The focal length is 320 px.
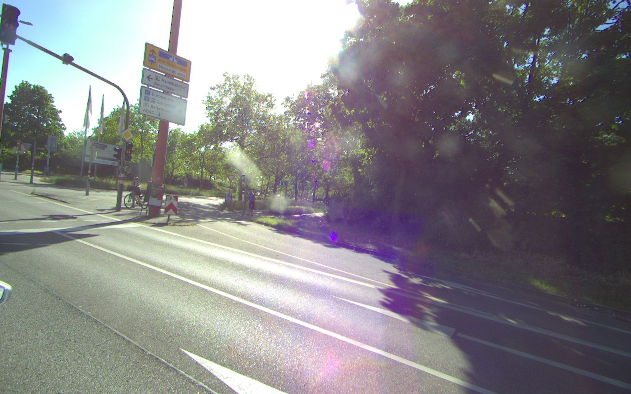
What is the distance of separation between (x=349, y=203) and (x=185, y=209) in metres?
11.6

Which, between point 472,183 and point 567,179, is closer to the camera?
point 567,179

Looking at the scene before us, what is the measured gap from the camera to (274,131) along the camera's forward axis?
36.8 metres

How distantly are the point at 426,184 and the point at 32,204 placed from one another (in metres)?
19.9

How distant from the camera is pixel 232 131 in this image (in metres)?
34.6

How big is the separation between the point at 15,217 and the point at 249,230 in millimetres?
7763

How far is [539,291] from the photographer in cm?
842

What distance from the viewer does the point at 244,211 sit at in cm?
2384

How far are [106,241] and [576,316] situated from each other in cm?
1058

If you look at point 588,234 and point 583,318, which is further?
point 588,234

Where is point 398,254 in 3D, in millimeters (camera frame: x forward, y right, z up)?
(11594, 2929, -1679)

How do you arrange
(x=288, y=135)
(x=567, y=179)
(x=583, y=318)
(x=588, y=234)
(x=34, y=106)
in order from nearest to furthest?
(x=583, y=318)
(x=567, y=179)
(x=588, y=234)
(x=288, y=135)
(x=34, y=106)

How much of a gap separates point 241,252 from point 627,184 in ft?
38.6

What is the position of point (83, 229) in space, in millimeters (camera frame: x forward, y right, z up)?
(8979, -6447, -636)

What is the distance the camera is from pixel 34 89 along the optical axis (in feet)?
181

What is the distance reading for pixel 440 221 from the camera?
13.8 m

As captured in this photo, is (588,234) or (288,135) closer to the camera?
(588,234)

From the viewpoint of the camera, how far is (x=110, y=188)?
33.9 meters

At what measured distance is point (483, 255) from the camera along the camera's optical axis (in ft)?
39.0

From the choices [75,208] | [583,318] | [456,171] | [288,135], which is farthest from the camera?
[288,135]

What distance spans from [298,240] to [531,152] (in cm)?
871

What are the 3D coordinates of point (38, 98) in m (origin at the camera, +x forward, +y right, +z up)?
(54.21, -46.57, 17.23)

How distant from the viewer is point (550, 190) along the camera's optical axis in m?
10.4
